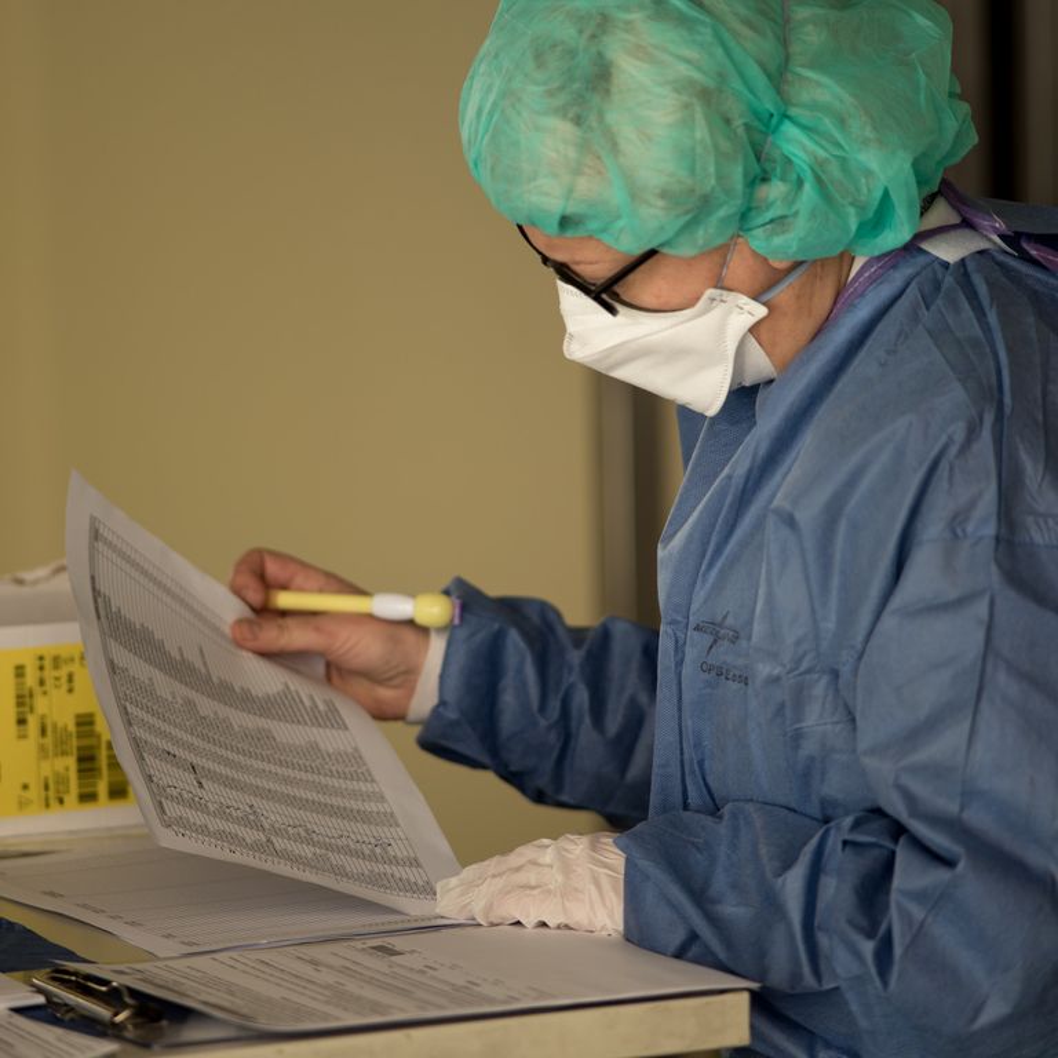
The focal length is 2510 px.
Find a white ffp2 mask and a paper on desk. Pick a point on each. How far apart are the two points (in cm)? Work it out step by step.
White ffp2 mask: pixel (674, 343), depth ≈ 124.2 cm
Paper on desk: pixel (413, 976), depth ≈ 106.5 cm
Difference across the image ≈ 30.6 cm
Depth difference = 124.2 - 106.5 = 17.7 cm
Total distance = √(difference across the image² + depth difference²) = √(30.6² + 17.7²) = 35.4 cm
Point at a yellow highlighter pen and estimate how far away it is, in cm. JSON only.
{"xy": [372, 605], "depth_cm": 146.2}
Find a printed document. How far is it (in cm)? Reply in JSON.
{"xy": [240, 728], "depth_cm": 133.0}
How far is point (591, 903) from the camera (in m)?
1.14
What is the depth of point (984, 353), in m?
1.17
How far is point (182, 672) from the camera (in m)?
1.34
